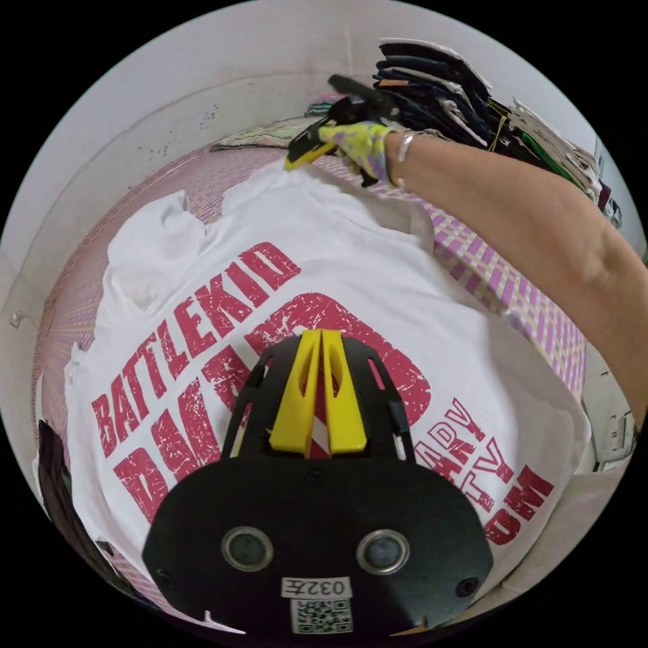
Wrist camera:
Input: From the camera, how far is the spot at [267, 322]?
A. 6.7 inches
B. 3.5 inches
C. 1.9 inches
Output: A. 6.7 inches
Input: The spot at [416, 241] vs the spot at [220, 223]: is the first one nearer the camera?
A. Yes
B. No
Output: A. Yes
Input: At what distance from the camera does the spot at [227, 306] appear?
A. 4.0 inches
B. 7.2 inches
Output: B. 7.2 inches
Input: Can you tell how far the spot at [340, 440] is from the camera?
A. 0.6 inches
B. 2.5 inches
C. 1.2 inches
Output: B. 2.5 inches
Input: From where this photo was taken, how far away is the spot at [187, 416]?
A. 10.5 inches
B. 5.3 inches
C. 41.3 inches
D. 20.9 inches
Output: B. 5.3 inches
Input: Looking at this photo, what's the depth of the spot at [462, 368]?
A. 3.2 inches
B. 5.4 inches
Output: B. 5.4 inches
